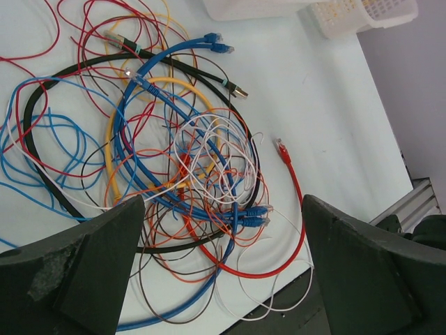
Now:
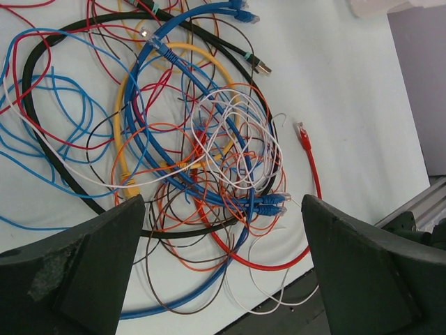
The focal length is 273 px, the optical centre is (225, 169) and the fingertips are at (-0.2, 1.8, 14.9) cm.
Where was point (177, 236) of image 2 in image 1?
[168, 250]
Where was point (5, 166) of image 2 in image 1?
[10, 196]
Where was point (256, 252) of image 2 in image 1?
[244, 261]
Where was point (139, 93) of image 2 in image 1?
[126, 124]
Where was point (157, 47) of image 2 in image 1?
[140, 83]
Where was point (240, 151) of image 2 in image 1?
[221, 170]
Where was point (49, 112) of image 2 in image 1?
[47, 147]
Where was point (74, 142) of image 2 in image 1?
[70, 172]
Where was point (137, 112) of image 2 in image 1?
[125, 141]
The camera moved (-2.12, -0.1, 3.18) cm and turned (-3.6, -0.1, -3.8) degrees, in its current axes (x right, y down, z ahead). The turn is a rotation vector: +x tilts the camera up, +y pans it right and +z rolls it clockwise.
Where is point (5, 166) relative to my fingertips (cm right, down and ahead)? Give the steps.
In image 1: (10, 196)
Lens distortion: small
Without the rotation = (10, 196) rotated by (3.6, 0.1, 3.8) degrees = (11, 165)
Parallax in x = 11 − 5 = 6 px, too small to triangulate
Depth ≈ 22.6 cm
Right of the camera ≈ -18.5 cm
Down from the camera ≈ -0.3 cm
Offset = (right, down, depth) − fingertips = (-18.5, -0.3, 22.6) − (-0.2, 1.8, 14.9) = (-18.3, -2.1, 7.7) cm
Between the fingers? no
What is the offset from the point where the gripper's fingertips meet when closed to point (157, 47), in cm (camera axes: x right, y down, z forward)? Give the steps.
In image 1: (140, 83)
Lens distortion: small
Without the rotation = (140, 83) rotated by (3.6, 0.1, 3.8) degrees = (145, 58)
Parallax in x = 145 − 157 = -12 px
Pixels from centre = 145 − 225 = -80 px
Depth = (focal length × move right − pixels from centre × move ahead) / parallax = (273 × (-2.12) − (-80) × 3.18) / (-12) = (-578.76 − (-254.4)) / (-12) = -324.36 / (-12) = 27.0 cm
Right of the camera = (x − centre x) × depth / focal length = (157 − 225) × 27.0 / 273 = -6.7 cm
Down from the camera = (y − centre y) × depth / focal length = (47 − 169) × 27.0 / 273 = -12.1 cm
Offset = (right, down, depth) − fingertips = (-6.7, -12.1, 27.0) − (-0.2, 1.8, 14.9) = (-6.5, -13.9, 12.1) cm
Between the fingers? no
